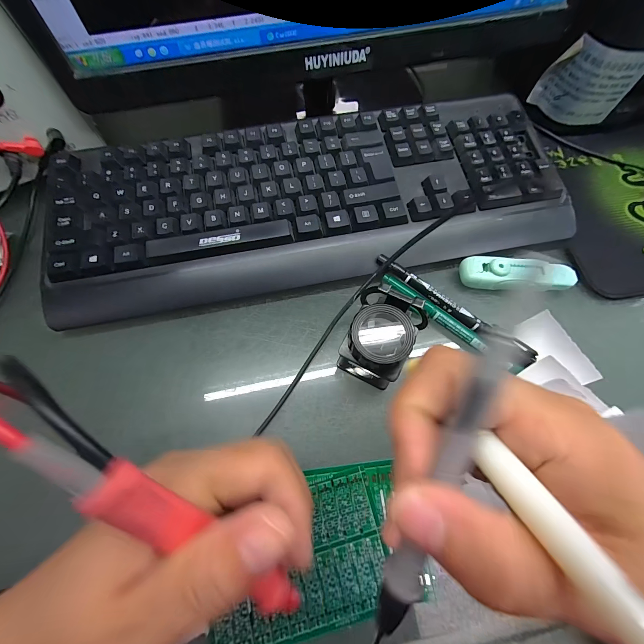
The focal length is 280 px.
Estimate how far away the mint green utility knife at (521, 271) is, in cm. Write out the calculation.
Edges: (458, 273), (576, 273)
Actual span parallel to the image plane ≈ 9.6 cm
Span in the image = 576 - 458 = 118 px
Distance from the camera = focal length · actual span / span in the image = 280 · 9.6 / 118 = 22.8 cm
